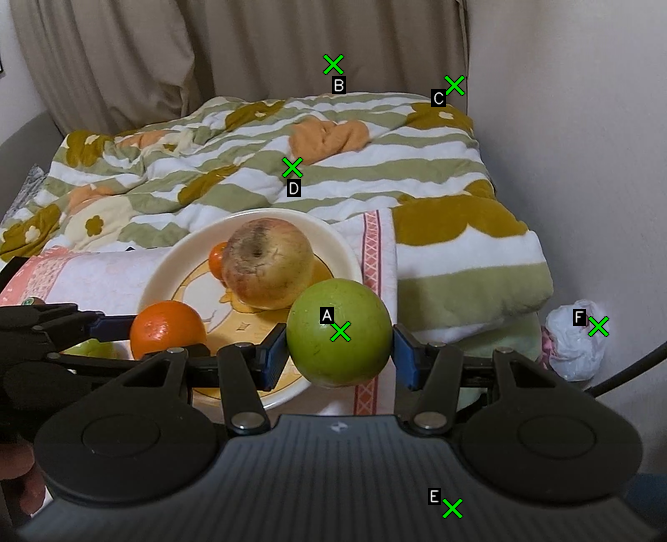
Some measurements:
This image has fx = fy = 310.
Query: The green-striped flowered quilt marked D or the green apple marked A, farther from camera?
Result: green-striped flowered quilt
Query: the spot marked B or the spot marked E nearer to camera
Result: spot marked E
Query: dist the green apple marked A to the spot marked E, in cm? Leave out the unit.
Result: 8.3
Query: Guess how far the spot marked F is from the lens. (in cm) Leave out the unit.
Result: 41.3
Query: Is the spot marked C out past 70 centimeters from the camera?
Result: yes
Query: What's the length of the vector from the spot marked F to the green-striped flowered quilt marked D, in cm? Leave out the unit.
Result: 76.7
